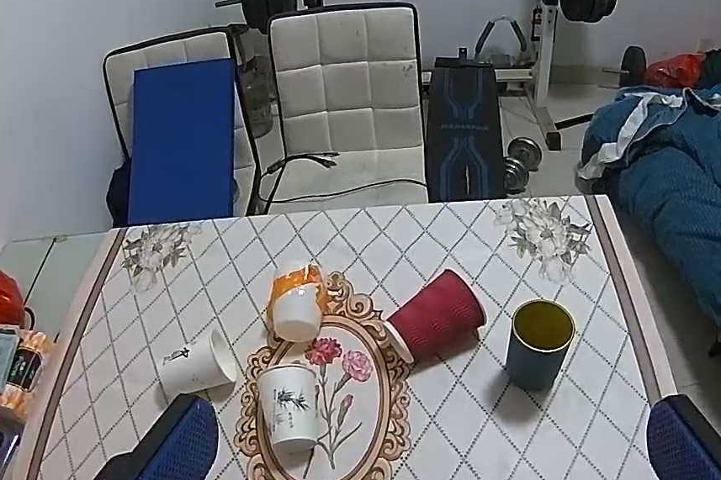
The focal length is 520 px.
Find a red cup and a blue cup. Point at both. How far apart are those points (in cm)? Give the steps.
Red cup: pixel (442, 314), depth ≈ 64.3 cm
Blue cup: pixel (541, 325), depth ≈ 60.9 cm
Offset across the image ≈ 11.8 cm
Depth offset = 64.3 - 60.9 = 3.4 cm
Straight-line distance = sqrt(offset across the image^2 + depth offset^2) = sqrt(11.8^2 + 3.4^2) = 12.3 cm
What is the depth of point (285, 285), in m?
0.676
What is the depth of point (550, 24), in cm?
216.8
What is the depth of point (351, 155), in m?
1.511
